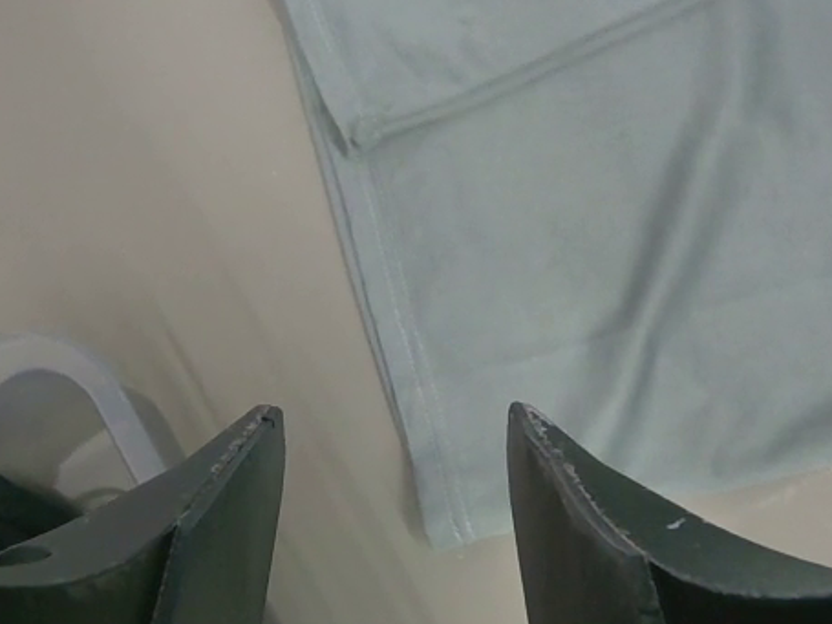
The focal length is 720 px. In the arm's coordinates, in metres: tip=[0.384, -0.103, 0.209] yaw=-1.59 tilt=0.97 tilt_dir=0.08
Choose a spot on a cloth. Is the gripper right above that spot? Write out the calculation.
Cloth: pixel (637, 136)
Where the gripper would land: (454, 409)
Gap right in the picture ≈ 0.086 m
Gap up in the picture ≈ 0.125 m
Picture right, in the arm's axes = (cos(yaw), sin(yaw)) = (cos(-1.59), sin(-1.59)) = (-0.019, -1.000)
Picture up, in the arm's axes = (-sin(yaw), cos(yaw)) = (1.000, -0.019)
Move = gap right · picture right + gap up · picture up = 0.086 · (-0.019, -1.000) + 0.125 · (1.000, -0.019) = (0.123, -0.088) m
Target = tip + move = (0.384, -0.103) + (0.123, -0.088) = (0.507, -0.191) m
Distance to move = √(0.123² + (-0.088)²) = 0.151 m
Lined up (within 0.02 m)? 0.151 ≥ 0.02, so no
